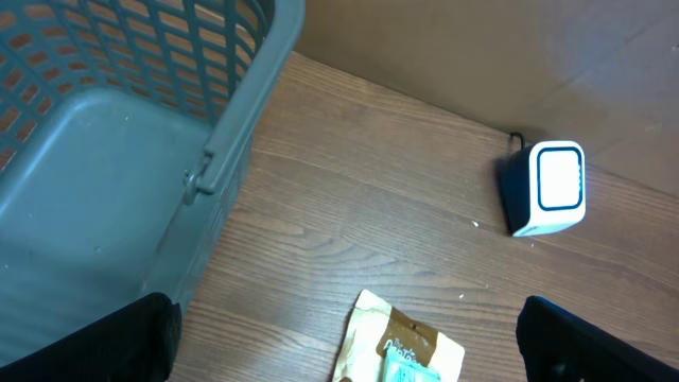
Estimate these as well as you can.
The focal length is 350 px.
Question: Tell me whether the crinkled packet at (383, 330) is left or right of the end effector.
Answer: Right.

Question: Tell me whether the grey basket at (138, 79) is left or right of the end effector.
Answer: Left.

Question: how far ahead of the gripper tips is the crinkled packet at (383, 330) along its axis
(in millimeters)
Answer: About 229 millimeters.

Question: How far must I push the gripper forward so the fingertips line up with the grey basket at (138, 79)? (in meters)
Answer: About 0.333 meters.

